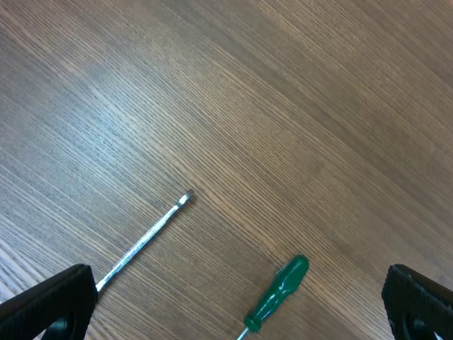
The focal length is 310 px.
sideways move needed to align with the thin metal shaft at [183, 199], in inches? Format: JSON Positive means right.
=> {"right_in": -2}
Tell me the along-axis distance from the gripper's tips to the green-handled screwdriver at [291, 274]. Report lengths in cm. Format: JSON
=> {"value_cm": 12}
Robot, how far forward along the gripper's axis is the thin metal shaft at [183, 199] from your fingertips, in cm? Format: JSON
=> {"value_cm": 15}
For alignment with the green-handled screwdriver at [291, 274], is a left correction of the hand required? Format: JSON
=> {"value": false}
